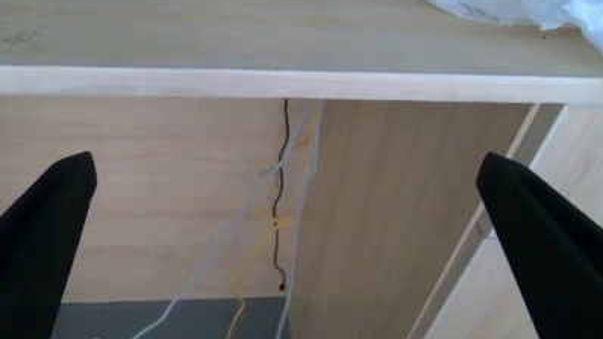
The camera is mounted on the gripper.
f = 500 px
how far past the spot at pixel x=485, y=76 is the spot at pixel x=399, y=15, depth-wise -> 2.3 inches
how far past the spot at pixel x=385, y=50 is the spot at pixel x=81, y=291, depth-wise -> 32.0 inches
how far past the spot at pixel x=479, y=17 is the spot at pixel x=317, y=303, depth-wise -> 22.1 inches
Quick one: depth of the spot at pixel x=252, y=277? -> 46.9 inches
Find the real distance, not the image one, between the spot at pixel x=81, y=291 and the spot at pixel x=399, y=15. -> 41.0 inches
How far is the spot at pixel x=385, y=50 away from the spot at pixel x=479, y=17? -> 3.7 inches
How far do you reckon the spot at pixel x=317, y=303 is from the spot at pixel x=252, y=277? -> 11.9 inches
